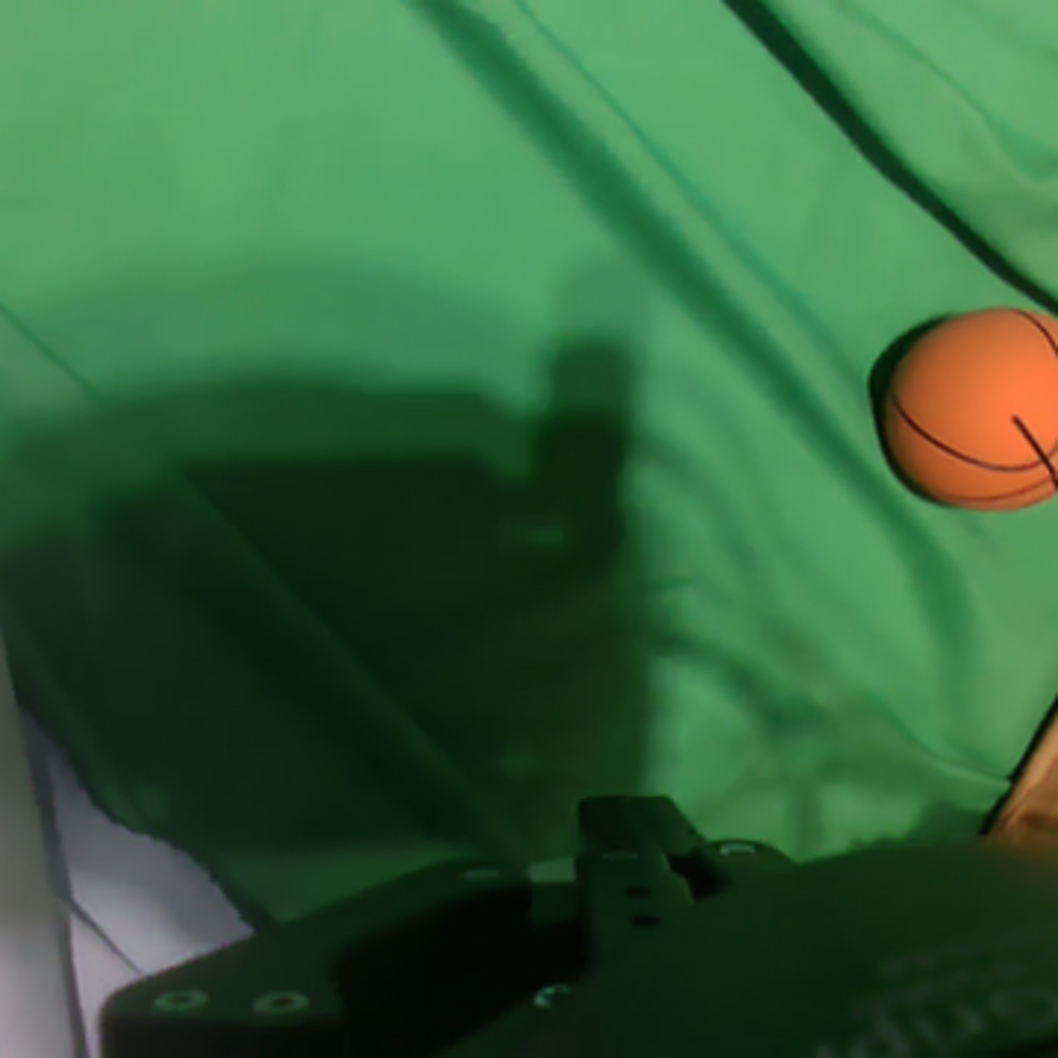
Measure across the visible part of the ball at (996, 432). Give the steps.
Actual size ≈ 5.7 cm
Opposite edges: (996, 310), (996, 509)
Size in the image = 509 - 310 = 199 px
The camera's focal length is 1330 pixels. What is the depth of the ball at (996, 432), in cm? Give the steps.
Distance from the camera = focal length · actual size / size in the image = 1330 · 5.7 / 199 = 38.1 cm
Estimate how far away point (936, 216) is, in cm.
40.6
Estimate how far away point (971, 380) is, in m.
0.376
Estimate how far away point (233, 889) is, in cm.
43.4
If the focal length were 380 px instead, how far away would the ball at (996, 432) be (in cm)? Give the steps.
Distance from the camera = focal length · actual size / size in the image = 380 · 5.7 / 199 = 10.9 cm
